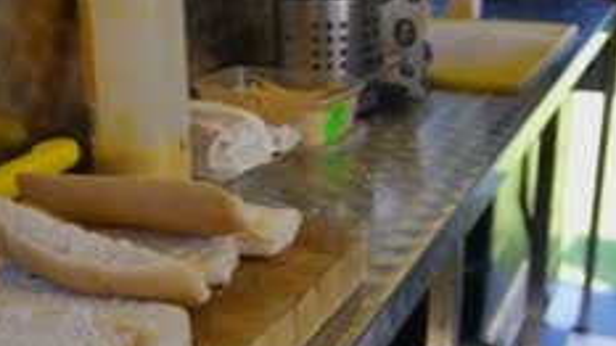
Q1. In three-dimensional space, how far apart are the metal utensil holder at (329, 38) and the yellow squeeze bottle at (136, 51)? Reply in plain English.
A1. approx 34.9 centimetres

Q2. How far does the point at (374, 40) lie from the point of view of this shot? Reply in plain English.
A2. 126.1 centimetres from the camera.

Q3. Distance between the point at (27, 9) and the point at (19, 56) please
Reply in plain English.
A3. Roughly 4.3 centimetres.

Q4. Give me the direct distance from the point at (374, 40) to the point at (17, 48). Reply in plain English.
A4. Around 45.7 centimetres, point to point.

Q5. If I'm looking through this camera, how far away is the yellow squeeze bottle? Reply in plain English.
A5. Depth: 91.4 centimetres.

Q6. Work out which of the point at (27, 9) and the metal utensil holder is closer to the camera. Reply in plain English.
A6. Pretty sure it's the point at (27, 9).

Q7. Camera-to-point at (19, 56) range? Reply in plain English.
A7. The depth is 96.6 centimetres.

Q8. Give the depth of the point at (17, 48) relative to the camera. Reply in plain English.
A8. 96.3 centimetres.

